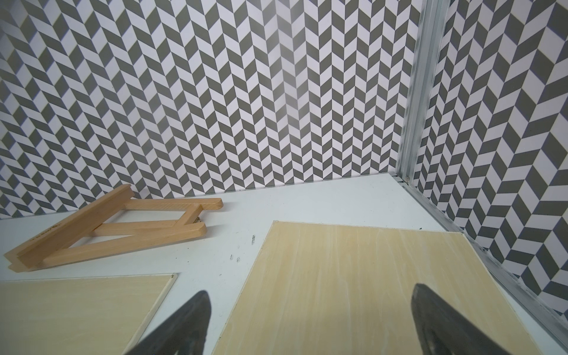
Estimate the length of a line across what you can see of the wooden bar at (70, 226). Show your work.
Actual span ≈ 4.1 cm
Edges: (65, 218), (78, 239)
Span in pixels = √((78 - 65)² + (239 - 218)²) = 25 px
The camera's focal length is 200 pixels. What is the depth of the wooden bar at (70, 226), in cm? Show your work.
Depth = focal length · actual span / span in pixels = 200 · 4.1 / 25 = 32.8 cm
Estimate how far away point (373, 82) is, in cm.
40.8
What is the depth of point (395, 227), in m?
0.33
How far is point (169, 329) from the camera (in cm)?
7.7
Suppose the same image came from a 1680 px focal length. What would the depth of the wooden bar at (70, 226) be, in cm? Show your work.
Depth = focal length · actual span / span in pixels = 1680 · 4.1 / 25 = 275.5 cm
